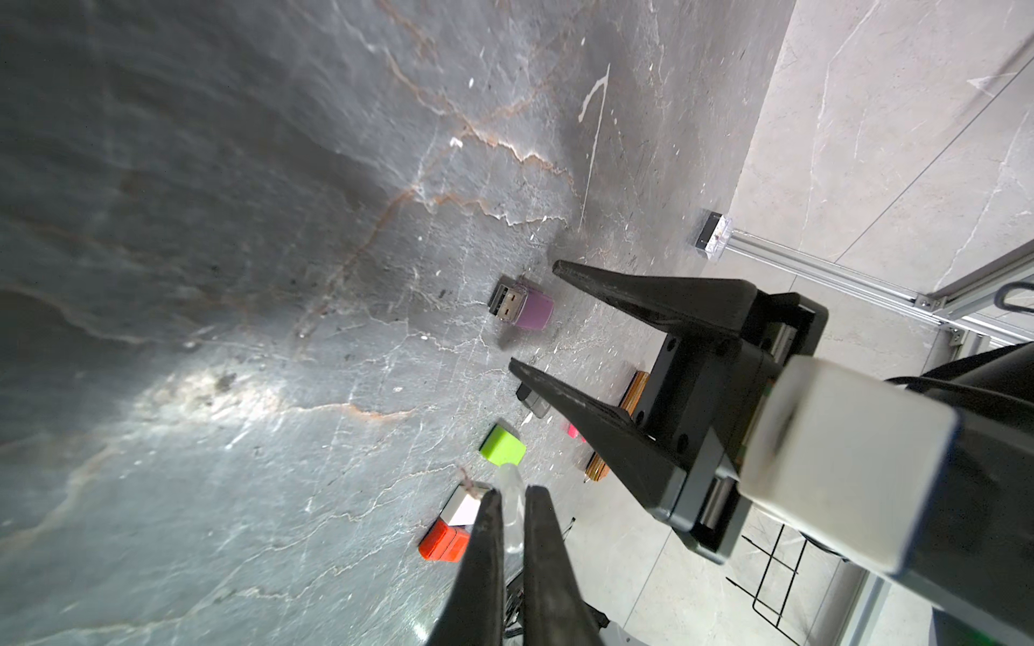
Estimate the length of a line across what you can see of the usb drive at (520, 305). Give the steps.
Real size ≈ 1.7 cm
Edges: (514, 324), (528, 286)
Size in pixels = √((528 − 514)² + (324 − 286)²) = 40 px
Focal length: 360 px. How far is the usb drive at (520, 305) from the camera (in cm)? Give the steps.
Distance = focal length × real size / size in pixels = 360 × 1.7 / 40 = 15.3 cm
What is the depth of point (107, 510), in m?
0.068
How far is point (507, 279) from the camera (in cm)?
15.0
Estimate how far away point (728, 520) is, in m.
0.139
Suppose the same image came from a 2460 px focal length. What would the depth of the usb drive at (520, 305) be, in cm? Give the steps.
Distance = focal length × real size / size in pixels = 2460 × 1.7 / 40 = 104.5 cm
